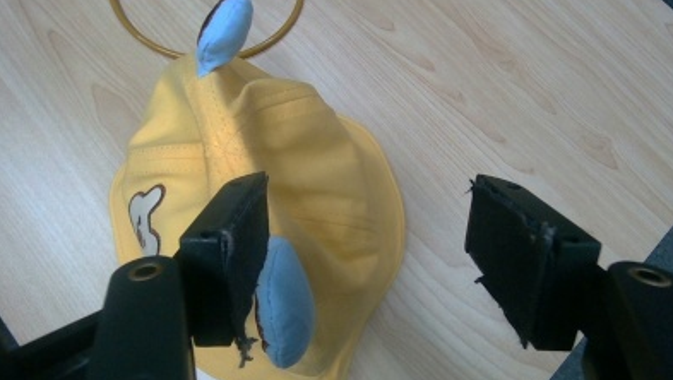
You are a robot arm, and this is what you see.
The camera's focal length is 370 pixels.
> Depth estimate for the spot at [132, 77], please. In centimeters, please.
Approx. 27.9 centimeters.
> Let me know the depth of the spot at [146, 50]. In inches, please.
Approx. 11.2 inches.
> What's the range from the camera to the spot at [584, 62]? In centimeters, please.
Approx. 33.8 centimeters.
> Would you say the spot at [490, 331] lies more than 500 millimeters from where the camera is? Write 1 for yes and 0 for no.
0
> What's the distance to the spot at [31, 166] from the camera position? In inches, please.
Approx. 10.0 inches.
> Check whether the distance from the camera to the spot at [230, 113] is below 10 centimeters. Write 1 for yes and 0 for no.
0
